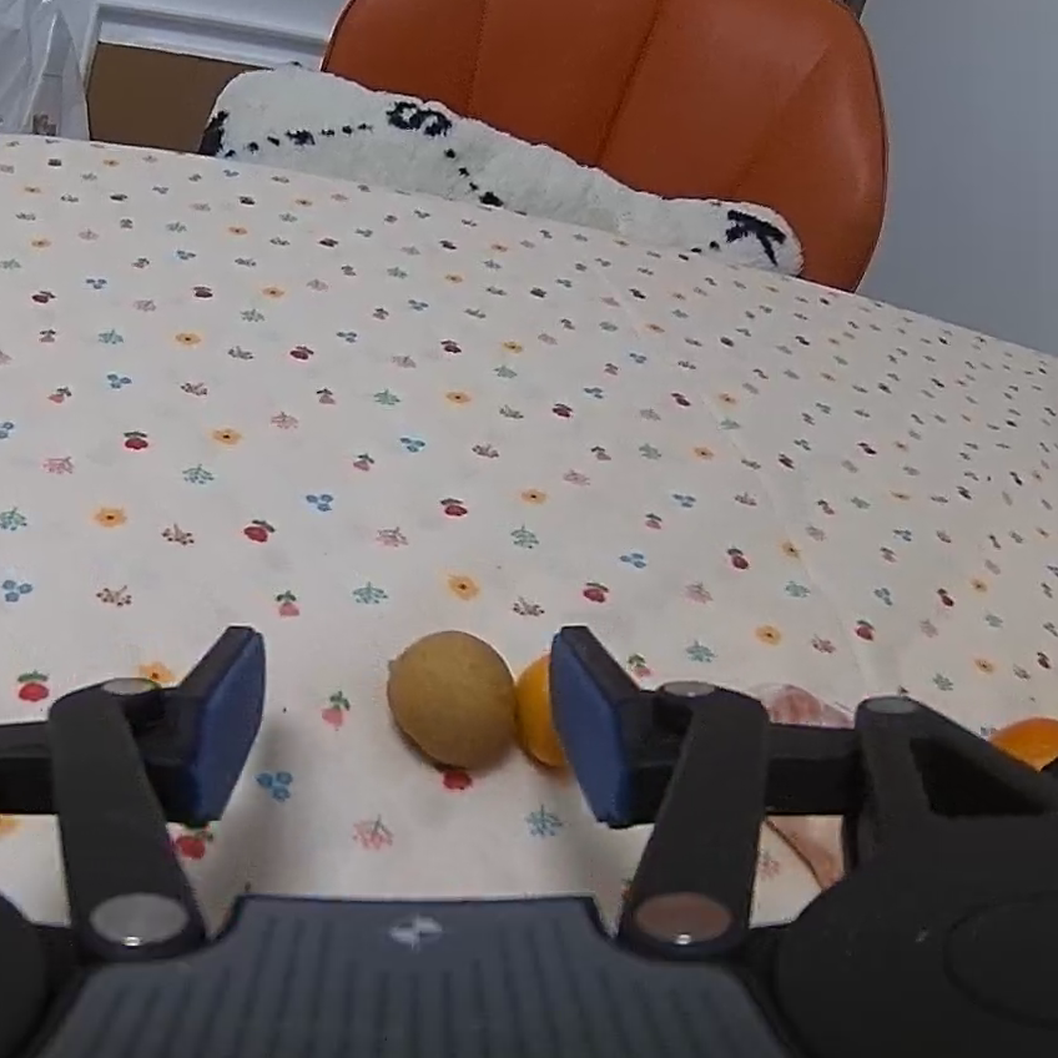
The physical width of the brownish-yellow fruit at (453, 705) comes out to 2.5 cm.
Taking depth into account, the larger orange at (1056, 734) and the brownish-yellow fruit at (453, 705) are 15.6 cm apart.
